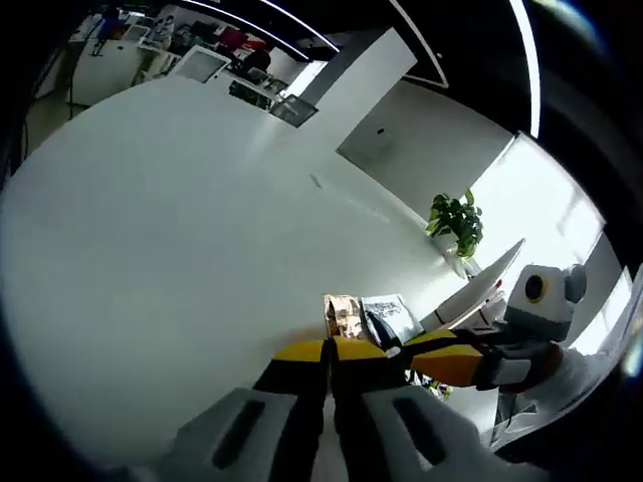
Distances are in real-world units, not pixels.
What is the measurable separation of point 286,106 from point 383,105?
213.3 cm

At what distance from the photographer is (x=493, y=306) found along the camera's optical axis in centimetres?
18.9

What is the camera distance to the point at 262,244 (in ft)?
0.588

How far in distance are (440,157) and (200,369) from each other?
10.087 ft

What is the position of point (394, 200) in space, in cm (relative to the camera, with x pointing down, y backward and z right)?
(-23.7, -116.9, 39.8)

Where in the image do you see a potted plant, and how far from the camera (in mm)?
(457, 221), 909 mm

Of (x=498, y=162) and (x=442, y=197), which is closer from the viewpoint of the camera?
(x=442, y=197)

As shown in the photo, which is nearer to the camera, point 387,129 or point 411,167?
point 411,167

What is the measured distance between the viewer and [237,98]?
2.069ft

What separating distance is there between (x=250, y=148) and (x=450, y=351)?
0.383 m

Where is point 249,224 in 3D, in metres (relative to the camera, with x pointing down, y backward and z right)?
(-0.015, -0.186, -0.070)

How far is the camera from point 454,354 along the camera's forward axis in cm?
9.8

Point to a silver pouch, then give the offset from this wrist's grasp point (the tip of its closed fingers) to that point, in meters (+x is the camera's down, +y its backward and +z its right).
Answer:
[387, 313], offset (0.031, -0.096, 0.071)

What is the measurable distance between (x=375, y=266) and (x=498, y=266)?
6.88 inches

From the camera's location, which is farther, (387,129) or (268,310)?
(387,129)

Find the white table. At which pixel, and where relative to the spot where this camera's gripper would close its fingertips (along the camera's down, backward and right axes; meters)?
[171,231], offset (-0.057, 0.004, -0.106)

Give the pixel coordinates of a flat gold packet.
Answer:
(342, 313)

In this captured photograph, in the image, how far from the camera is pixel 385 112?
3.040m

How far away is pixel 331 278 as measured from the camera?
0.209 m

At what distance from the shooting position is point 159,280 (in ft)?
0.305

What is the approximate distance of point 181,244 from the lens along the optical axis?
12.0 centimetres
